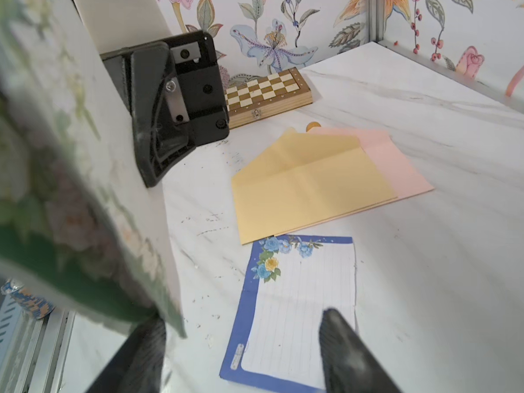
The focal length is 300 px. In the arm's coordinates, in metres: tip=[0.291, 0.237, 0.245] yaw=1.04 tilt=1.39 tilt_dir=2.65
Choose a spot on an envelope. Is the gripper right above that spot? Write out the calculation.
Envelope: pixel (314, 179)
Where the gripper would land: below the picture
Gap right in the picture ≈ 0.060 m
Gap up in the picture ≈ 0.305 m
Picture right, in the arm's axes = (cos(yaw), sin(yaw)) = (cos(1.04), sin(1.04)) = (0.506, 0.862)
Picture up, in the arm's axes = (-sin(yaw), cos(yaw)) = (-0.862, 0.506)
Move = gap right × picture right + gap up × picture up = 0.060 × (0.506, 0.862) + 0.305 × (-0.862, 0.506) = (-0.233, 0.206) m
Goal = tip + move = (0.291, 0.237) + (-0.233, 0.206) = (0.058, 0.443) m
Distance to move = √((-0.233)² + 0.206²) = 0.311 m
Lined up (within 0.02 m)? 0.311 ≥ 0.02, so no
